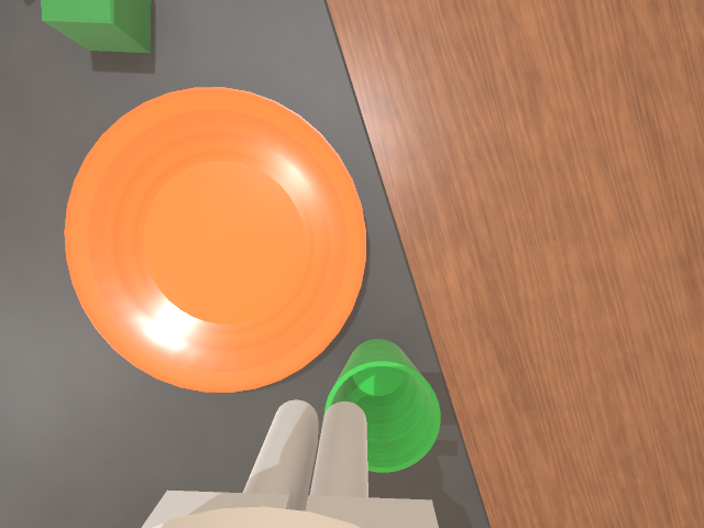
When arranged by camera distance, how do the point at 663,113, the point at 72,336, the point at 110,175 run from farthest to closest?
the point at 663,113, the point at 72,336, the point at 110,175

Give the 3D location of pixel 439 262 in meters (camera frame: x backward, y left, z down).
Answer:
(-0.931, -0.201, -0.004)

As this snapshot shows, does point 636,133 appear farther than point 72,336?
Yes

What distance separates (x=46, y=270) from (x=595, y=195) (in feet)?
3.255

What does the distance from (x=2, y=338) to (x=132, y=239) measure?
5.51 inches

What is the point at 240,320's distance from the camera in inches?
12.33

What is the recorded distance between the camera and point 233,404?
32.4 centimetres

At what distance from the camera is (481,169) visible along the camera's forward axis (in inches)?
35.74

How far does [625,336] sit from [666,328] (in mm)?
92

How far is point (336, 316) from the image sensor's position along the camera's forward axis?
0.959 ft

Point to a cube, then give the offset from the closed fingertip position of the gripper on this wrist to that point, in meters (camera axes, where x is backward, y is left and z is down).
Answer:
(102, 23), offset (-0.139, 0.149, -0.200)

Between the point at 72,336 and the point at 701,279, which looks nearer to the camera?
the point at 72,336

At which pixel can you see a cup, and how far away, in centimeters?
(389, 404), 30.1 centimeters

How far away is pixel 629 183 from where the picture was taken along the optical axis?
899mm

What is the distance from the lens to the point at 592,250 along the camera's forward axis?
916 mm

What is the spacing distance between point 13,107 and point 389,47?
0.763 metres

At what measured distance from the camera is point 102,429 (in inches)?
13.00

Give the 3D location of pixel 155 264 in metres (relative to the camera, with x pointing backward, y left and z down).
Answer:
(-0.311, 0.151, 0.000)

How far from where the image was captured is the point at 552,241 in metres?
0.917

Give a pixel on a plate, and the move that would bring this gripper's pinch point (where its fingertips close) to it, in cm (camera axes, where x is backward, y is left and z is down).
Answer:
(215,240), offset (-19.0, 9.5, -6.6)
